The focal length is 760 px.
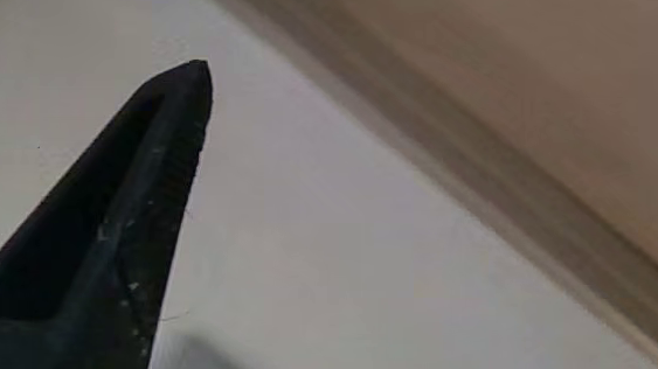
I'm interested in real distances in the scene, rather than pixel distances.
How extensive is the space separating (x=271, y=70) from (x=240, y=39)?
0.131 ft

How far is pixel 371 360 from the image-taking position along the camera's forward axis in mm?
670

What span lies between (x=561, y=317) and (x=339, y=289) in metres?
0.206

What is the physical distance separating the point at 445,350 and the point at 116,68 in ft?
1.252

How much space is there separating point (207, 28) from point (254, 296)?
0.785 feet

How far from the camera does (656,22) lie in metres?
0.376

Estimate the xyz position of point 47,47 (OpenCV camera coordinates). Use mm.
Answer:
(-241, -120, 673)

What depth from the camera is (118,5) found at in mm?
679

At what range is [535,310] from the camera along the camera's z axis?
0.681 metres

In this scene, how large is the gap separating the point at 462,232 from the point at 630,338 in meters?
0.186

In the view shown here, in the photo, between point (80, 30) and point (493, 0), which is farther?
point (80, 30)

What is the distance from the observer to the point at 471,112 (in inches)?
26.65

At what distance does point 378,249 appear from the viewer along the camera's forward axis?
0.676 metres

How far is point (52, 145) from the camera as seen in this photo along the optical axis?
669 millimetres

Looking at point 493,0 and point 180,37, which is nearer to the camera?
point 493,0

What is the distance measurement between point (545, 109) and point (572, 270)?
17.7 cm

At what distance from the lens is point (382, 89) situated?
678 mm

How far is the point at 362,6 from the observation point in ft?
2.182

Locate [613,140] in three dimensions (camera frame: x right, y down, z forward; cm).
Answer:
(20.9, -3.2, 53.3)

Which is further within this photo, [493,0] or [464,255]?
[464,255]

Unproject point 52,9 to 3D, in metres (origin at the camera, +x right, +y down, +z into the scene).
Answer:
(-0.239, -0.153, 0.676)
